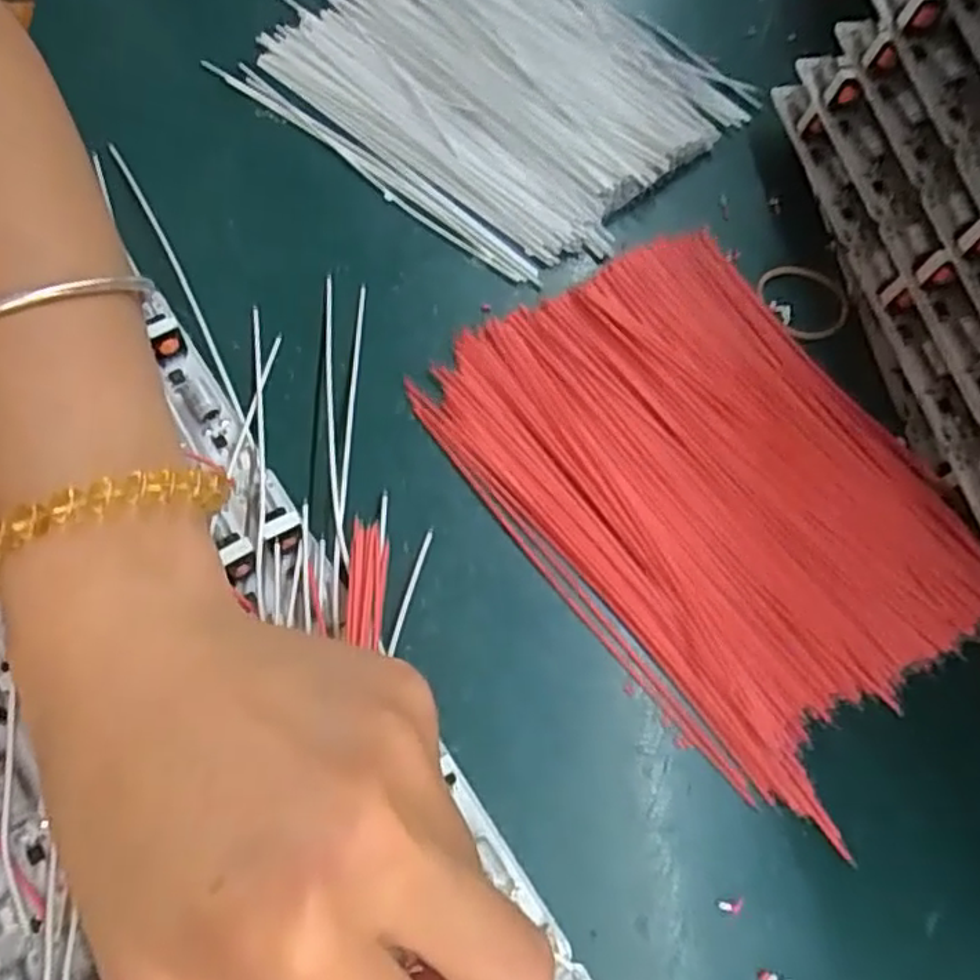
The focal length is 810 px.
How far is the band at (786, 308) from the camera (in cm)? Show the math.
Opposite edges: (758, 295), (846, 295)
Real size ~ 3.0 cm
Apparent size = 846 - 758 = 88 px
Distance = focal length * real size / apparent size = 810 * 3.0 / 88 = 27.6 cm
